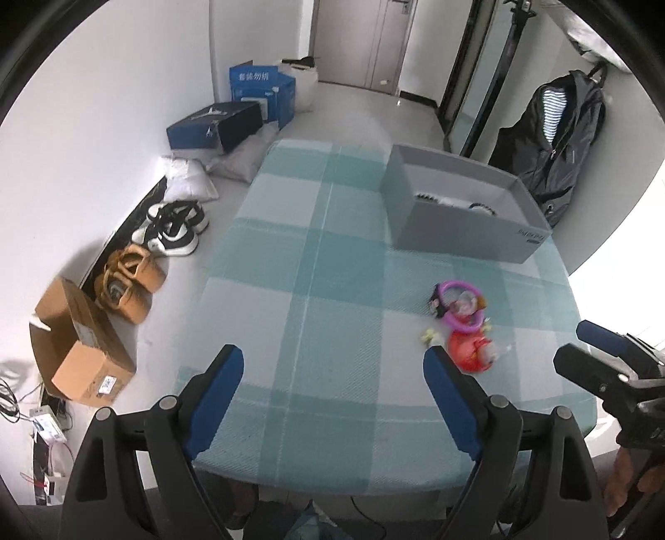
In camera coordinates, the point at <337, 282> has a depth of 21.2 centimeters.
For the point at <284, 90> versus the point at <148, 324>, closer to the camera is the point at <148, 324>.
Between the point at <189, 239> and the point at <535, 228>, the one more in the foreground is the point at <535, 228>.
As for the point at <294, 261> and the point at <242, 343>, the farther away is the point at <294, 261>.
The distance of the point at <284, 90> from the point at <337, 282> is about 128.7 centimeters.
